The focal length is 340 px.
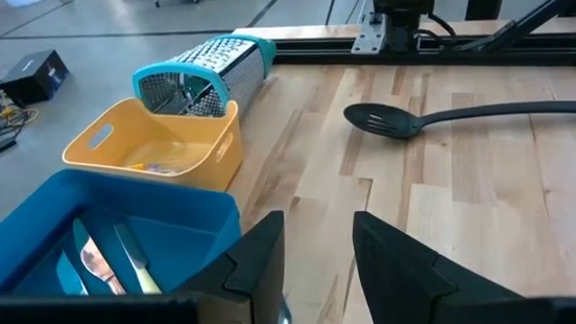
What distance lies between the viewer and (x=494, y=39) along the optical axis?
0.518 m

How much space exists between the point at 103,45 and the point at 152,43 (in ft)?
2.002

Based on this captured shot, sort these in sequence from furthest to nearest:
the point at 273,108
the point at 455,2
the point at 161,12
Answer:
the point at 161,12 > the point at 455,2 > the point at 273,108

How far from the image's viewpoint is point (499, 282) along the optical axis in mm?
292

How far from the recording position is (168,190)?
36.1cm

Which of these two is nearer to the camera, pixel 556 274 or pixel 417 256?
pixel 417 256

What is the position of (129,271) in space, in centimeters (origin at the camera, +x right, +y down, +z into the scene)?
(-17.0, 11.7, 36.0)

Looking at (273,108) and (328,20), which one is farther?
(328,20)

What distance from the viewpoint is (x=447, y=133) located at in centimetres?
44.3

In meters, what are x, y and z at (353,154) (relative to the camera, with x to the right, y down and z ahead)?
(0.085, -0.010, 0.442)

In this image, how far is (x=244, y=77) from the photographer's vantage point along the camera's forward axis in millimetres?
505

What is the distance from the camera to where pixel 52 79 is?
9.085ft

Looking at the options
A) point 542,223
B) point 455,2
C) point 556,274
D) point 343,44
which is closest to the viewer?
point 556,274

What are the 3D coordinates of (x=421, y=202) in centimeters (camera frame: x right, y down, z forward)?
(14.6, 4.4, 36.9)

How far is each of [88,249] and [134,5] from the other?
467.2 centimetres

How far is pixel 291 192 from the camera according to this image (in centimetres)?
41.2

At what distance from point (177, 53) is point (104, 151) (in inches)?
104.94

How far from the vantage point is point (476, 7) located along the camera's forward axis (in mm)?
782

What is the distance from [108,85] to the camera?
8.879 feet

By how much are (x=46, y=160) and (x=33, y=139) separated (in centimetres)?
35.1

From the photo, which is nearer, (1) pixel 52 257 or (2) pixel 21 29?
(1) pixel 52 257

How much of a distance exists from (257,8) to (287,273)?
3.489 metres

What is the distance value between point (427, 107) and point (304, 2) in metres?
3.241
